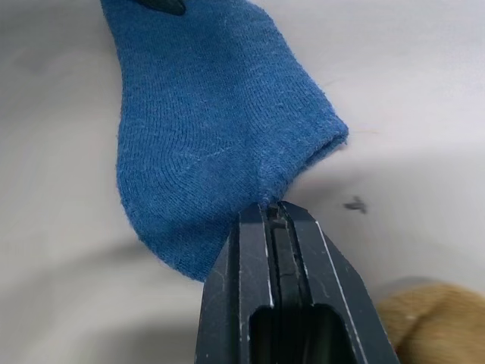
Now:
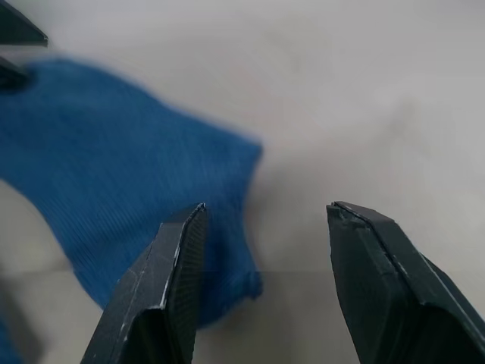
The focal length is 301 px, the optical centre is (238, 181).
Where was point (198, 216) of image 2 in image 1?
on the gripper
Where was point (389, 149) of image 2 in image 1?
out of view
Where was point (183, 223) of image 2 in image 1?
on the gripper
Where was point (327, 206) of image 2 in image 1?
on the gripper
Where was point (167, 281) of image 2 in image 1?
on the gripper
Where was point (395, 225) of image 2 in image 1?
on the gripper
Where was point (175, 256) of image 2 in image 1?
on the gripper
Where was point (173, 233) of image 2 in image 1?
on the gripper
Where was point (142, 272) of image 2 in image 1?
on the gripper
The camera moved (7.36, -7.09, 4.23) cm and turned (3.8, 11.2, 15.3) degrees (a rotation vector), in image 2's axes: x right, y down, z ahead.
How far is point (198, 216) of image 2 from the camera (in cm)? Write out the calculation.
Match in image 1: it moves with the camera, so can't triangulate
Depth ≈ 9.2 cm
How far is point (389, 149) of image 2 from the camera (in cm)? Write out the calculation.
Match in image 1: out of view, so can't triangulate
Depth ≈ 15.1 cm
